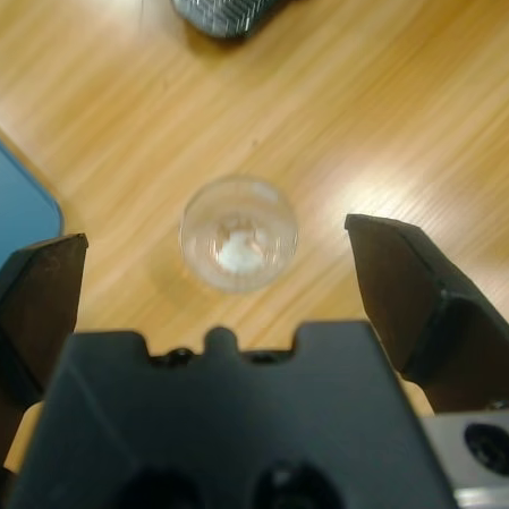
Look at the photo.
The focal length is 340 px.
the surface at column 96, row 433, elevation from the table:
0.24m.
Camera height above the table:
0.28m.
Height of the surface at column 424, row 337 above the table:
0.20m.
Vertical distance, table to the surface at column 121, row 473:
0.24m.
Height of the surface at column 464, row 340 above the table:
0.20m.
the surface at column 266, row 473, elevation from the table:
0.24m.
